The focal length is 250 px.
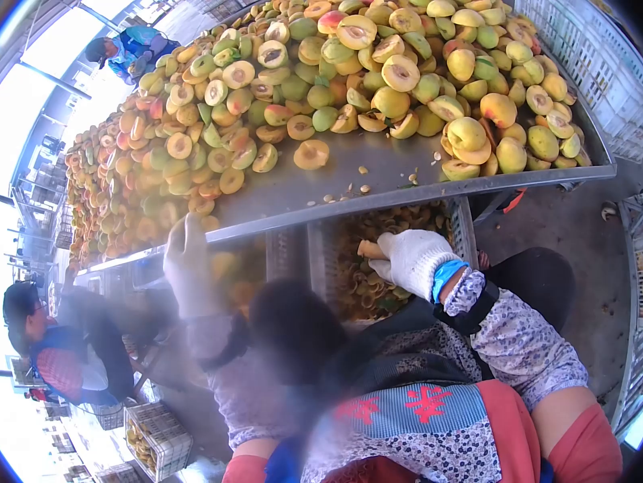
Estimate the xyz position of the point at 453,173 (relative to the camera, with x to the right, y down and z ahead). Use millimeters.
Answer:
(192, -99, 313)

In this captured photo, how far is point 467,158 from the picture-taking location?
0.977 feet

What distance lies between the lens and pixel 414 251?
0.963ft

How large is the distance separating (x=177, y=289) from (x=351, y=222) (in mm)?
468

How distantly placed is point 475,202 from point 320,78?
511 mm

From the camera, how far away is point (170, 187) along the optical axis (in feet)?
1.499

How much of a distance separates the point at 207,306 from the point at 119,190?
56.2cm

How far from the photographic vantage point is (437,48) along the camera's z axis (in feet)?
1.042

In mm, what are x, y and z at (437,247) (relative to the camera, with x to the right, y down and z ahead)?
(146, 7, 289)

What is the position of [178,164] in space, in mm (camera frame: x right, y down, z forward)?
(-304, -165, 446)

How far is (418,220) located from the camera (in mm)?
598

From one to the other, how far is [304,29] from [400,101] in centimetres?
24.9

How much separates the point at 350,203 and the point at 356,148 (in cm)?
14.9

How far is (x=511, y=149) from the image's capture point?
256 mm

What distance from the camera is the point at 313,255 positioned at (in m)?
0.547

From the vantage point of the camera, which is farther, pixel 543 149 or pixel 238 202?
pixel 238 202

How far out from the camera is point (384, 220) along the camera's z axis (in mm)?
632

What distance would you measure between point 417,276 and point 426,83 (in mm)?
289

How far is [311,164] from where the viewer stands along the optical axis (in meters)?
0.409
